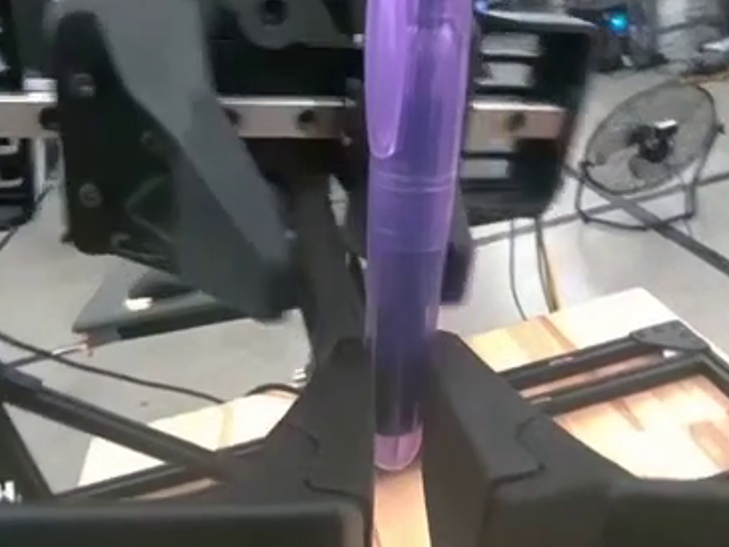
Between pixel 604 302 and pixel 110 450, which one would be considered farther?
pixel 604 302

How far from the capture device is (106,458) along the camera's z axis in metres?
0.789

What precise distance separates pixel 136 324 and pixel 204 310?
0.114m

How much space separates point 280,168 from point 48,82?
6.3 cm

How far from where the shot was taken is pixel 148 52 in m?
0.128

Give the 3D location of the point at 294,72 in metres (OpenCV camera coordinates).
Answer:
(-0.019, -0.053, 0.168)

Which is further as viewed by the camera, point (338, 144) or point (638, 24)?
point (638, 24)

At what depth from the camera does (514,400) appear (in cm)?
8.2

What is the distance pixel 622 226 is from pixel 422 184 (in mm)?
3033

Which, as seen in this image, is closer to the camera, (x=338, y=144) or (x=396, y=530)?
(x=338, y=144)

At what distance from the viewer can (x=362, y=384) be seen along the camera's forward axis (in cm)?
8.5

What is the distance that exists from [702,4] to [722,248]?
3.546m

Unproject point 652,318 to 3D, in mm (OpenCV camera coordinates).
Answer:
(355, 55, 824)

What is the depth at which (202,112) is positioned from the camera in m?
0.121

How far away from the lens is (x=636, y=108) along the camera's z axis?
2786 mm

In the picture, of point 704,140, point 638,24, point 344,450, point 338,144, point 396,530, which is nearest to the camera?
point 344,450

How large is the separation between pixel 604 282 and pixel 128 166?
2.573m

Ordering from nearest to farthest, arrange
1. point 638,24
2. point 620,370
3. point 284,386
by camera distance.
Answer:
1. point 620,370
2. point 284,386
3. point 638,24

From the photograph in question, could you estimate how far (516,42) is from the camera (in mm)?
186

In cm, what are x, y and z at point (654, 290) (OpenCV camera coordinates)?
(105.0, 6.0, 241.8)

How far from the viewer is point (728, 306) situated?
2245mm

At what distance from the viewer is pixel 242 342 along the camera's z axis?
8.744 ft
